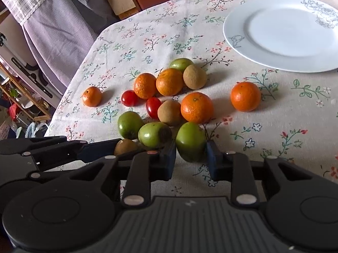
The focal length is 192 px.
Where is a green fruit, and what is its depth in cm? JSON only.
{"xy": [191, 141], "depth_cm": 15.1}
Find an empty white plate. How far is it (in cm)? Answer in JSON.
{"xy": [290, 35], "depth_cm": 23.3}
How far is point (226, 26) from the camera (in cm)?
26.7
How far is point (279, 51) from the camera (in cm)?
21.9
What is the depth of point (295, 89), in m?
0.183
